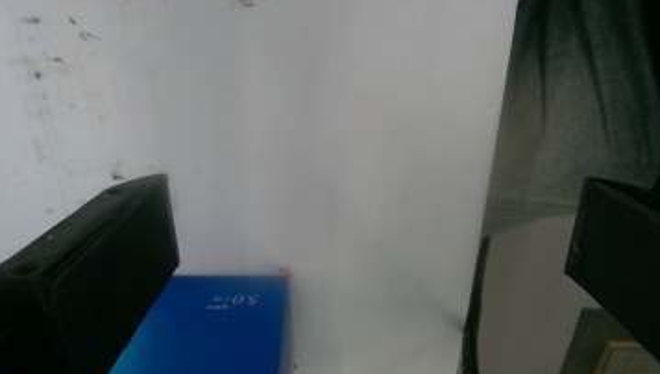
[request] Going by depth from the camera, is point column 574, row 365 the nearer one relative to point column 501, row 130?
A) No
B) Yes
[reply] A
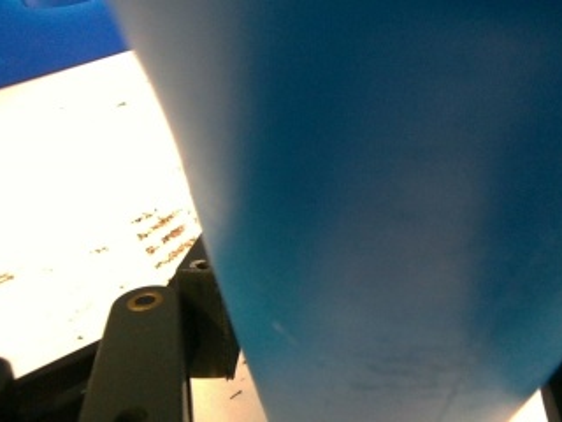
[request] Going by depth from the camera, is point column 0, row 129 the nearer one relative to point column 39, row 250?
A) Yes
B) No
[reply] B
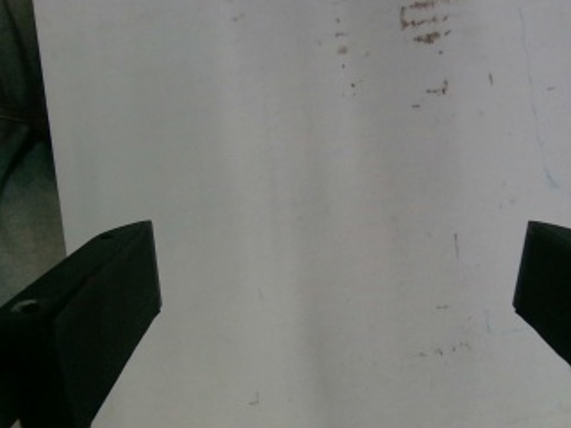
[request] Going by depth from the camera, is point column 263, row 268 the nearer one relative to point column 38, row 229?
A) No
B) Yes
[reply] B
